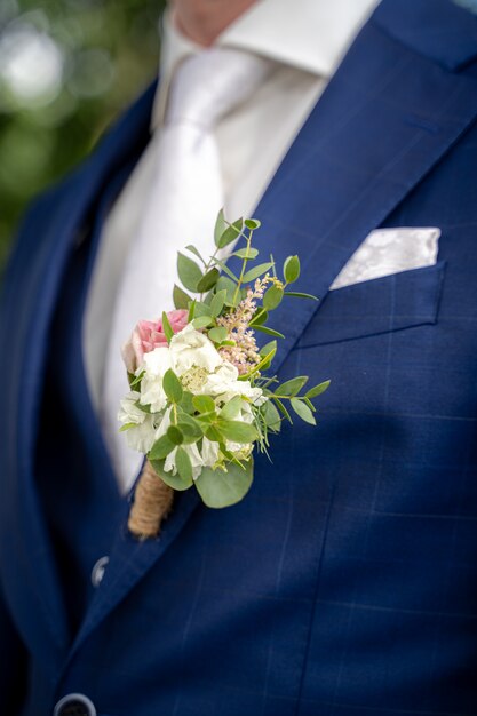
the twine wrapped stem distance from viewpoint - 23.1in
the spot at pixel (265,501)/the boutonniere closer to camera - The boutonniere
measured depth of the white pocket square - 24.2in
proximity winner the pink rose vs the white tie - The pink rose
